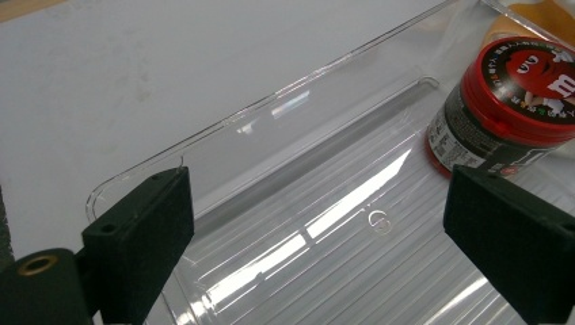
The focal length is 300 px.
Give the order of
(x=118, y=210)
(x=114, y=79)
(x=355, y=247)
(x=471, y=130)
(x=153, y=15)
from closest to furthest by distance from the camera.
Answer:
1. (x=118, y=210)
2. (x=471, y=130)
3. (x=355, y=247)
4. (x=114, y=79)
5. (x=153, y=15)

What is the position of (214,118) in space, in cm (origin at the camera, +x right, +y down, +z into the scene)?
(-6.0, -3.6, 24.2)

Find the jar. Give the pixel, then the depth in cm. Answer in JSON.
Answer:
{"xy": [516, 102], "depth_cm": 14.4}

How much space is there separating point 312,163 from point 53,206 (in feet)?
0.624

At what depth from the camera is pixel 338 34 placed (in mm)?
286

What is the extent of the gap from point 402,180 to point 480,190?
136 millimetres

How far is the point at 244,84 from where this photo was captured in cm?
25.9

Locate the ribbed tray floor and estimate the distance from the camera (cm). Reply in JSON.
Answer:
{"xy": [271, 224], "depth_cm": 19.8}

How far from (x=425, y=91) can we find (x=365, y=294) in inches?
6.71

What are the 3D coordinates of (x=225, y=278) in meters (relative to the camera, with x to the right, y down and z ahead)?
(-0.038, 0.072, 0.182)

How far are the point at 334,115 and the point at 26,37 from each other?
32.2 cm

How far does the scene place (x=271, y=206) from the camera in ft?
0.668

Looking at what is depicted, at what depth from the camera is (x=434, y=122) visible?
0.664ft

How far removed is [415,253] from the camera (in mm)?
185

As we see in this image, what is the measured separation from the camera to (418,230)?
19.2 cm

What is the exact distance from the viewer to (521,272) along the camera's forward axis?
67 millimetres

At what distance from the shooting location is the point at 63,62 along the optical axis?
279 millimetres

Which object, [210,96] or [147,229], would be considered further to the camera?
[210,96]

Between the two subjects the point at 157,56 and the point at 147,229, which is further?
the point at 157,56
